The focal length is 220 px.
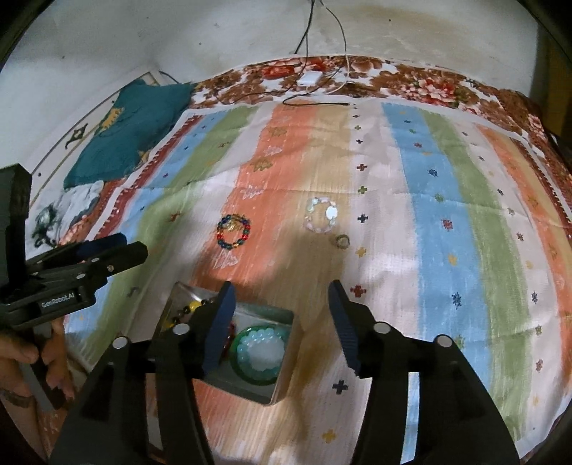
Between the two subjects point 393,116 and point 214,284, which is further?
point 393,116

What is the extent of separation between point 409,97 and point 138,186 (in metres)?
0.88

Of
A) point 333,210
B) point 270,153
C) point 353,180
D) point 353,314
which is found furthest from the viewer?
point 270,153

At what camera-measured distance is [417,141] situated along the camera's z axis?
1.338 feet

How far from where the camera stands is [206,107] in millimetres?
712

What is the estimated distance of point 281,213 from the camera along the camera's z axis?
344mm

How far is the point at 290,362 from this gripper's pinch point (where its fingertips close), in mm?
105

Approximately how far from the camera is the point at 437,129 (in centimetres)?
43.3

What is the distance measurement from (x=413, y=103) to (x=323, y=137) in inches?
14.81

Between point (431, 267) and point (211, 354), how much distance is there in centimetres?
28.3

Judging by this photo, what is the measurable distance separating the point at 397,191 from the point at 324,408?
1.068 feet

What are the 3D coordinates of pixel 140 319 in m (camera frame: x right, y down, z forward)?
(-0.217, 0.127, 0.259)

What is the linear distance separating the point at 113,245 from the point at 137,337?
0.16 meters

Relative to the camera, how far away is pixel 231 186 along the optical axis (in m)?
0.41

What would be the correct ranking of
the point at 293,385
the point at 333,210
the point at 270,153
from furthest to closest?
1. the point at 270,153
2. the point at 333,210
3. the point at 293,385

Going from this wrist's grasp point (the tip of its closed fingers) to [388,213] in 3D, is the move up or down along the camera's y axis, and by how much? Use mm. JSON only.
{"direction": "up", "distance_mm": 68}

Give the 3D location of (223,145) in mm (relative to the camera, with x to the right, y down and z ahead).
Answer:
(-157, -225, 509)

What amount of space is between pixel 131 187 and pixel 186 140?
8.60 inches

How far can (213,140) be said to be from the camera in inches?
21.20

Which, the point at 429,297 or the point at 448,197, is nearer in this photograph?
the point at 429,297

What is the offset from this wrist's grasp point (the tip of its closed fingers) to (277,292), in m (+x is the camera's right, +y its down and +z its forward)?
(-0.010, 0.036, 0.140)

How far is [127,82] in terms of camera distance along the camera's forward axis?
690 millimetres

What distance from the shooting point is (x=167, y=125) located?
660mm

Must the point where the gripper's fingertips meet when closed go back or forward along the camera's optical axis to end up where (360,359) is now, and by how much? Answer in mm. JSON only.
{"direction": "back", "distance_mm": 62}

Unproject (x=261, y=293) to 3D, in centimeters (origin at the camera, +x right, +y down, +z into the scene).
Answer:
(-3.0, 7.5, 27.2)

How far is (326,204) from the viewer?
34.1 cm

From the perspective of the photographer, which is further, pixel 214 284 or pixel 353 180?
pixel 353 180
